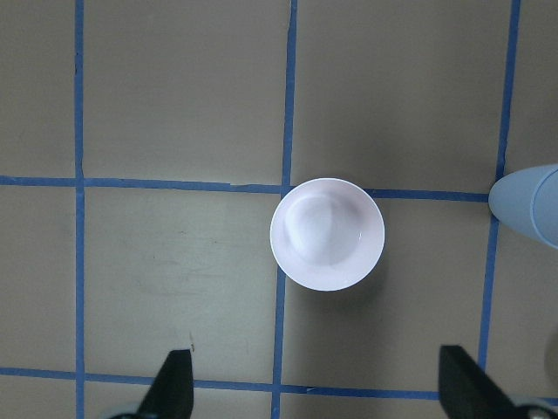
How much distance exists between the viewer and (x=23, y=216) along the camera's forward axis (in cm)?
48.1

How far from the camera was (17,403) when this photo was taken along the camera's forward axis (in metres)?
0.508

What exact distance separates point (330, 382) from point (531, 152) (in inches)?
13.76

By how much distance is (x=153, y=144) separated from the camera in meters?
0.465

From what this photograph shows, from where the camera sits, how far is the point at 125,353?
0.495 m

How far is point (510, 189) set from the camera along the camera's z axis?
396 millimetres

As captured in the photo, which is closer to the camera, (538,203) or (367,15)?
(538,203)

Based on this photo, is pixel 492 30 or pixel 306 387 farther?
pixel 306 387

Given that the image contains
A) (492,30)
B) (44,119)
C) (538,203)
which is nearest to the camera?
(538,203)

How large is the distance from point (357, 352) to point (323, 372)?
0.047m

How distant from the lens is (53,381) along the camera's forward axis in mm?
502

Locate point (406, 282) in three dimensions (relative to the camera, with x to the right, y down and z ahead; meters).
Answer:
(0.139, 0.085, 0.470)

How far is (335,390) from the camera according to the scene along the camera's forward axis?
0.488 metres

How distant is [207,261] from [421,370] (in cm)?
28.3

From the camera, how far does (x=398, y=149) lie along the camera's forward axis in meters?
0.455

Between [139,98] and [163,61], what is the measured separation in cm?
4.9

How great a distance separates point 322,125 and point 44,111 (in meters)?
0.317

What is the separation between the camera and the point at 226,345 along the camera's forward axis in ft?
1.602

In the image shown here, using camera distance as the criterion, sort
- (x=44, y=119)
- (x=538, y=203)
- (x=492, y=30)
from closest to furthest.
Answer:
1. (x=538, y=203)
2. (x=492, y=30)
3. (x=44, y=119)

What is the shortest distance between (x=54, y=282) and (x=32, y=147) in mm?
161

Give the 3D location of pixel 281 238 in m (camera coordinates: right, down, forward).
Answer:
(-0.006, 0.034, 0.452)

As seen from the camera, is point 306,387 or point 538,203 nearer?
point 538,203

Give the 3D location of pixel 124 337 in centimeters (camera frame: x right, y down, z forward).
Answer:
(-19.6, 15.6, 49.3)
